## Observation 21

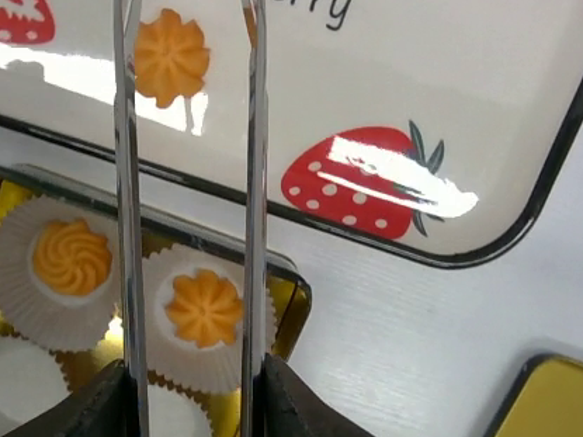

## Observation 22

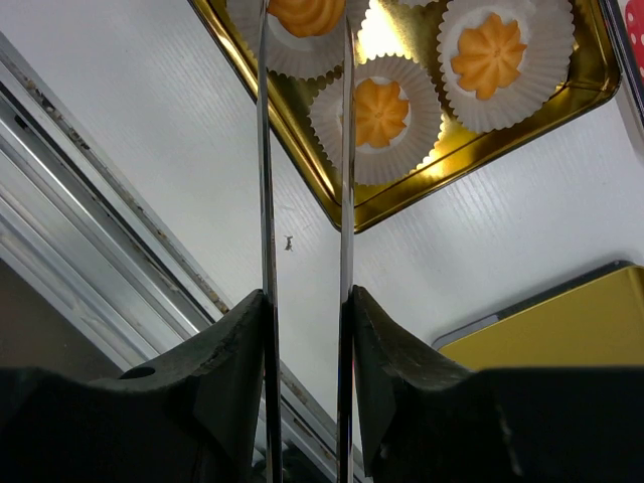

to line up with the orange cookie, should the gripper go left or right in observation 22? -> right
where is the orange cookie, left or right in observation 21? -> left
